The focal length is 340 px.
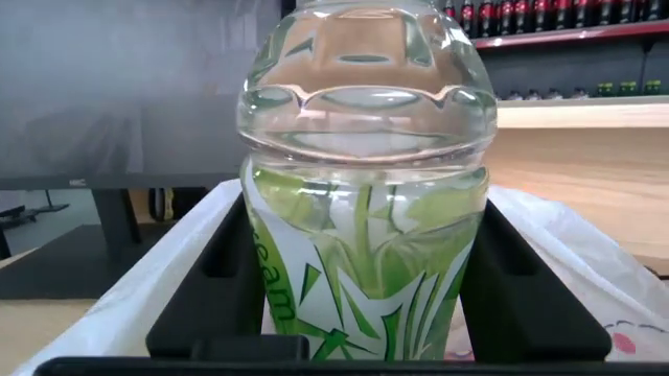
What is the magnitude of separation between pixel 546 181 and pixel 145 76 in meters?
0.471

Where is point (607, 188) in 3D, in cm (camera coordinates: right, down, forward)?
(30.3, 0.1, 37.4)

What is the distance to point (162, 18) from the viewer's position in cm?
38.2

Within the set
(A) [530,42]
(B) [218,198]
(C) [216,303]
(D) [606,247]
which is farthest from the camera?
(A) [530,42]

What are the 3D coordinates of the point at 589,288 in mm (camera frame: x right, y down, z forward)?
(158, 62, 210)

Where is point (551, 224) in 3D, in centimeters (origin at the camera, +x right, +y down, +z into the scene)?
(14.5, 2.4, 22.6)

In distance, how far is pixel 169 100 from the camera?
38.5 cm

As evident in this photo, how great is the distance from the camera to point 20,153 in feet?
1.316

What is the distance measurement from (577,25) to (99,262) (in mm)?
1741

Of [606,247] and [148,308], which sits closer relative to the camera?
[148,308]

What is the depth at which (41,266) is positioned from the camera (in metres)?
0.430

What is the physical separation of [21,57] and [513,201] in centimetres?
52.6

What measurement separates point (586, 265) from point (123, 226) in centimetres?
48.9

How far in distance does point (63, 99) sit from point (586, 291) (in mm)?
527

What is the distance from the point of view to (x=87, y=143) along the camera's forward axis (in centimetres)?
39.7

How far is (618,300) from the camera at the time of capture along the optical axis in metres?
0.198

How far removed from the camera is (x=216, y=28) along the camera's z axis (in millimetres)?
377

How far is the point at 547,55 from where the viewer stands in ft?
5.050

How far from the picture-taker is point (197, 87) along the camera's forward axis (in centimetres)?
38.1

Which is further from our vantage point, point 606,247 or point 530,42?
point 530,42

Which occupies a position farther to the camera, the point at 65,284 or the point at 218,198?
the point at 65,284

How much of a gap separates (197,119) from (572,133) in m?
0.410

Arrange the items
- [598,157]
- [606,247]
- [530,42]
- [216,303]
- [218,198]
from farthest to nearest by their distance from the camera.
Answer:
1. [530,42]
2. [598,157]
3. [606,247]
4. [218,198]
5. [216,303]
